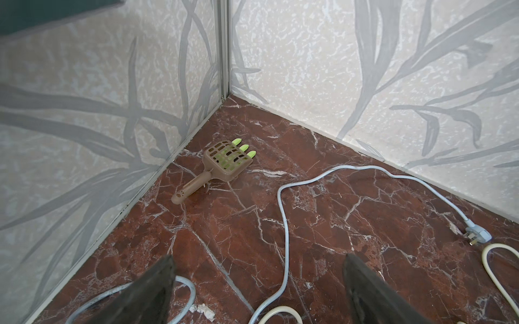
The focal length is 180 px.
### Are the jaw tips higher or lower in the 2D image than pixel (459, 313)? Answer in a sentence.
The jaw tips are higher in the 2D image.

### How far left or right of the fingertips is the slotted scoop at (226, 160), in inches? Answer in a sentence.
To line the gripper up with the slotted scoop at (226, 160), it needs to move 3in left.

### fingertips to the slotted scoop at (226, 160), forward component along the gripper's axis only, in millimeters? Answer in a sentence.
The forward offset of the slotted scoop at (226, 160) from the gripper's fingertips along the gripper's pointing direction is 300mm.

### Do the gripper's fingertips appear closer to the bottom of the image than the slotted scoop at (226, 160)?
Yes.

